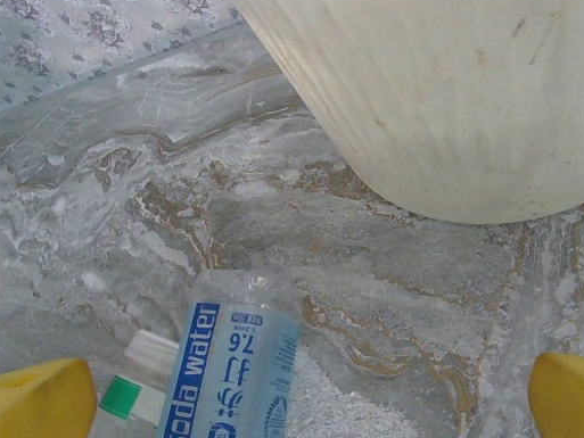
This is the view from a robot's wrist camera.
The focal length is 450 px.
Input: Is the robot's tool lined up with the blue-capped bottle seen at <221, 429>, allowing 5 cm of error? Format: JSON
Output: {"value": false}
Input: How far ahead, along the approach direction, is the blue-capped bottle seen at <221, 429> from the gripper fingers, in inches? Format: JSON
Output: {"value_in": 3.0}
